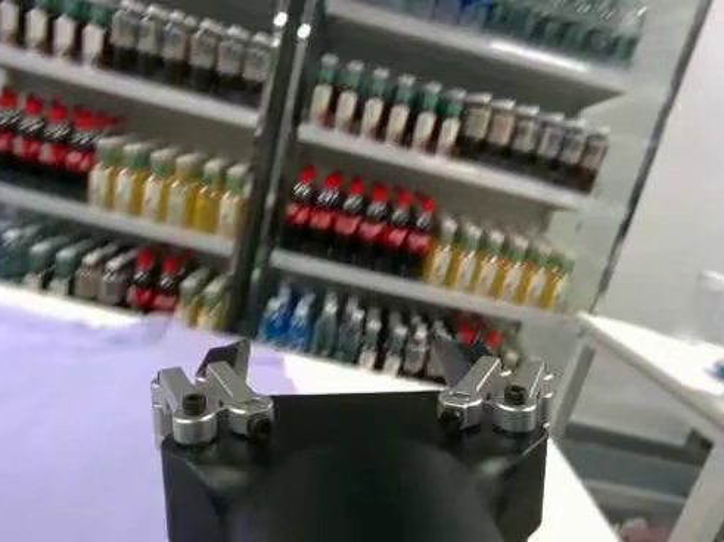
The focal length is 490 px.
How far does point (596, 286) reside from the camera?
1.346 meters

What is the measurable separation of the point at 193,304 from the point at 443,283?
731mm

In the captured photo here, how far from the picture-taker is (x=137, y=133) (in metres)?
1.578

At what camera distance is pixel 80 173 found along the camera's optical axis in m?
1.338

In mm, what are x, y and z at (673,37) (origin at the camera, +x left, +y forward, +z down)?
(-783, 1237, -588)

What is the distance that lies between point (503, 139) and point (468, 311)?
1.925 feet

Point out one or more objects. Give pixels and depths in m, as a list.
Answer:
- shirt [14, 383]: 0.413 m

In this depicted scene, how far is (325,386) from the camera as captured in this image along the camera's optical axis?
549 millimetres

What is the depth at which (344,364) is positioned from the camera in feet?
4.793

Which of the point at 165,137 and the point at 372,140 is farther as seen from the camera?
the point at 165,137

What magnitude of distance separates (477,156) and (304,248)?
0.555 m

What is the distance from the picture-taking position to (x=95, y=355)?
48.5 centimetres

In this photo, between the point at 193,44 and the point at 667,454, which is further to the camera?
the point at 667,454

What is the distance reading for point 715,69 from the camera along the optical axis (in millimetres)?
1823

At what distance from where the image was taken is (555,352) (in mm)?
1578

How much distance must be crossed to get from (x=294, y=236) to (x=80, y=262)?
636mm

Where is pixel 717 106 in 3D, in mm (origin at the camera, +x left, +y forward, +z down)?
(-1345, 1858, -622)

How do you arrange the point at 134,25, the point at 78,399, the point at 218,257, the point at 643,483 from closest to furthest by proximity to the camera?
the point at 78,399
the point at 134,25
the point at 218,257
the point at 643,483
